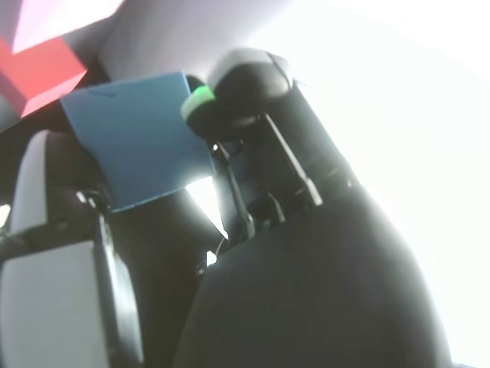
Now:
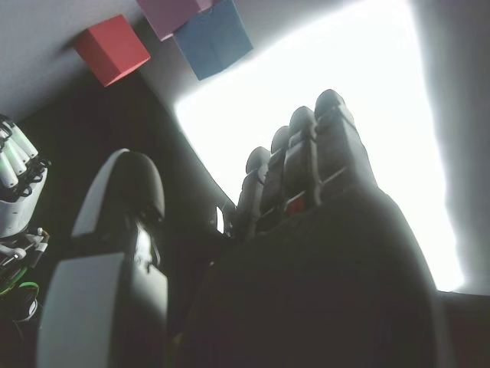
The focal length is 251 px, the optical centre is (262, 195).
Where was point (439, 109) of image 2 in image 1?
out of view
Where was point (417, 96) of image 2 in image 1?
out of view
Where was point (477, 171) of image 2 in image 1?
out of view
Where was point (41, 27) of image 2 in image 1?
out of view
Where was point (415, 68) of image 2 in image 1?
out of view
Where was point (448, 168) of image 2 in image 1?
out of view
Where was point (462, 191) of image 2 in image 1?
out of view
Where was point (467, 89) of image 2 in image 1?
out of view
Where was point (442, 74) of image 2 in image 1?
out of view
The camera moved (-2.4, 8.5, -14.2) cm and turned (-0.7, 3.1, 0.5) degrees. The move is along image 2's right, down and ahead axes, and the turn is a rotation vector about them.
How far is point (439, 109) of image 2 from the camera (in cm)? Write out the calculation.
In image 1: out of view, so can't triangulate
Depth ~ 39.1 cm
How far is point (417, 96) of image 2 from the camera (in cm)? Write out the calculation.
In image 1: out of view, so can't triangulate
Depth ~ 39.5 cm
